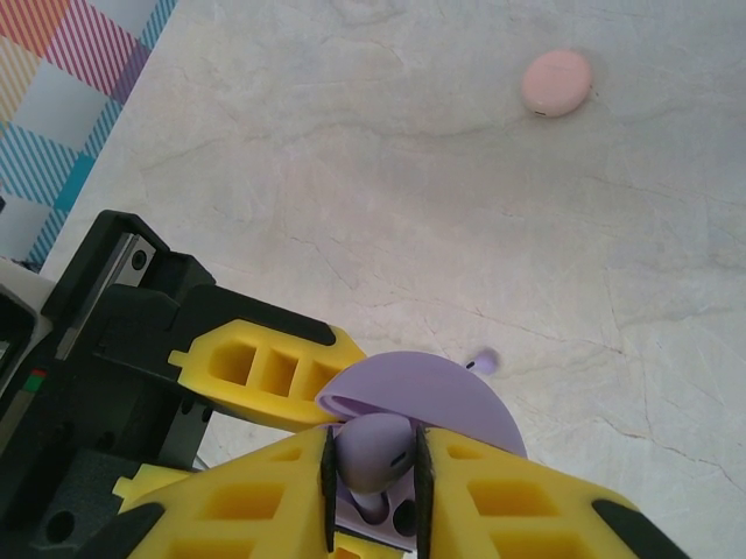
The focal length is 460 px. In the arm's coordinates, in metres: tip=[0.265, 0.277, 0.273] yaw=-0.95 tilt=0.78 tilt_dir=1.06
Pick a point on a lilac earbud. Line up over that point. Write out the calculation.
Lilac earbud: at (373, 444)
Going straight down, the gripper lands at: (374, 453)
Offset right in the image ≈ 0.002 m
Offset up in the image ≈ 0.002 m
Image right, in the arm's axes = (cos(yaw), sin(yaw)) = (cos(-0.95), sin(-0.95)) = (0.582, -0.813)
Image up, in the arm's axes = (-sin(yaw), cos(yaw)) = (0.813, 0.582)
Move = offset right × image right + offset up × image up = 0.002 × (0.582, -0.813) + 0.002 × (0.813, 0.582) = (0.003, 0.000) m
Goal = tip + move = (0.265, 0.277) + (0.003, 0.000) = (0.268, 0.277) m
Distance to move = √(0.003² + 0.000²) = 0.003 m
Lined up to begin with (within 0.02 m)? 0.003 < 0.02, so yes
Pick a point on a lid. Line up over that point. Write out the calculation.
Lid: at (449, 396)
Going straight down, the gripper lands at: (374, 453)
Offset right in the image ≈ 0.013 m
Offset up in the image ≈ 0.012 m
Image right, in the arm's axes = (cos(yaw), sin(yaw)) = (cos(-0.95), sin(-0.95)) = (0.582, -0.813)
Image up, in the arm's axes = (-sin(yaw), cos(yaw)) = (0.813, 0.582)
Move = offset right × image right + offset up × image up = 0.013 × (0.582, -0.813) + 0.012 × (0.813, 0.582) = (0.017, -0.004) m
Goal = tip + move = (0.265, 0.277) + (0.017, -0.004) = (0.282, 0.273) m
Distance to move = √(0.017² + (-0.004)²) = 0.017 m
Lined up to begin with (within 0.02 m)? 0.017 < 0.02, so yes
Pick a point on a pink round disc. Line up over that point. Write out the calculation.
Pink round disc: at (557, 82)
Going straight down, the gripper lands at: (374, 453)
Offset right in the image ≈ 0.052 m
Offset up in the image ≈ 0.232 m
Image right, in the arm's axes = (cos(yaw), sin(yaw)) = (cos(-0.95), sin(-0.95)) = (0.582, -0.813)
Image up, in the arm's axes = (-sin(yaw), cos(yaw)) = (0.813, 0.582)
Move = offset right × image right + offset up × image up = 0.052 × (0.582, -0.813) + 0.232 × (0.813, 0.582) = (0.219, 0.093) m
Goal = tip + move = (0.265, 0.277) + (0.219, 0.093) = (0.484, 0.370) m
Distance to move = √(0.219² + 0.093²) = 0.238 m
Lined up to begin with (within 0.02 m)? 0.238 ≥ 0.02, so no
